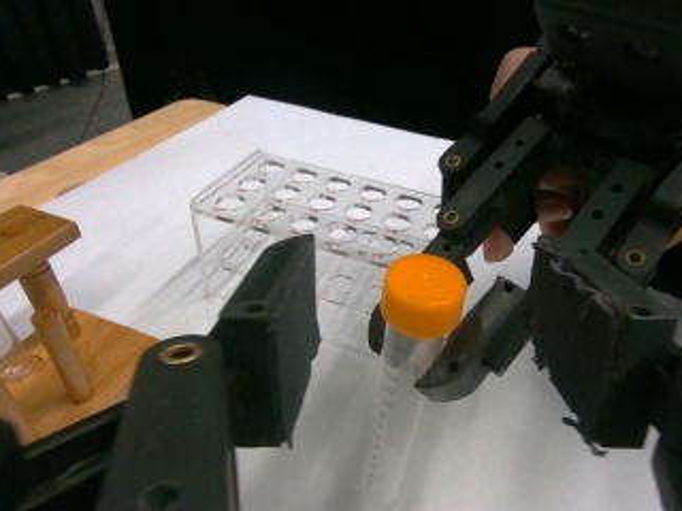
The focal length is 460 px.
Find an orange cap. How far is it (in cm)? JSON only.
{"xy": [423, 292], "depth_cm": 11.1}
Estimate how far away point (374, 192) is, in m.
0.30
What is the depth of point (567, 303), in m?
0.08
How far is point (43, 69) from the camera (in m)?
1.96
